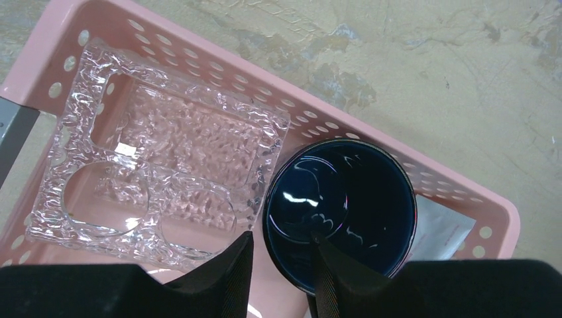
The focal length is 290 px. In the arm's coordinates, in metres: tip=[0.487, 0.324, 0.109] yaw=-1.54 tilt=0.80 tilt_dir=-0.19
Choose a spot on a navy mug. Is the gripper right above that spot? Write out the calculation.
Navy mug: pixel (351, 212)
Spot straight below the gripper: (259, 212)
Offset right in the image ≈ 0.068 m
Offset up in the image ≈ 0.001 m
Image right, in the arm's axes = (cos(yaw), sin(yaw)) = (cos(-1.54), sin(-1.54)) = (0.031, -1.000)
Image up, in the arm's axes = (-sin(yaw), cos(yaw)) = (1.000, 0.031)
Move = offset right * image right + offset up * image up = 0.068 * (0.031, -1.000) + 0.001 * (1.000, 0.031) = (0.003, -0.068) m
New position = tip + move = (0.487, 0.324) + (0.003, -0.068) = (0.490, 0.256) m
Length of the move = sqrt(0.003^2 + (-0.068)^2) = 0.068 m
Lined up (within 0.02 m)? 0.068 >= 0.02, so no
